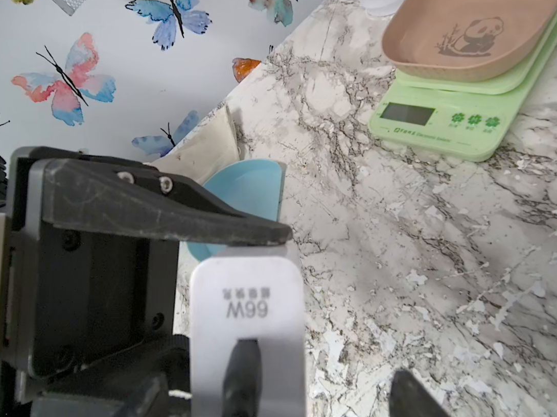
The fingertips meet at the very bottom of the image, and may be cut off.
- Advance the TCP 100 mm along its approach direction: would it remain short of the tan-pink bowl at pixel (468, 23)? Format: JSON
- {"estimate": true}
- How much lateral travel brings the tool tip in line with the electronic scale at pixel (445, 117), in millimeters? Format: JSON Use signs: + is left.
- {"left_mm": -166}
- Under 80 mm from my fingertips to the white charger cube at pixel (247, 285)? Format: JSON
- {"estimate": true}
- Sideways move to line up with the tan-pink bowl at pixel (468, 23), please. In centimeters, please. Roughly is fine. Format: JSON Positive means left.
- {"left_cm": -20}
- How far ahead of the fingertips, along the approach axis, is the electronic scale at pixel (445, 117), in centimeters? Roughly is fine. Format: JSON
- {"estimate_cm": 27}
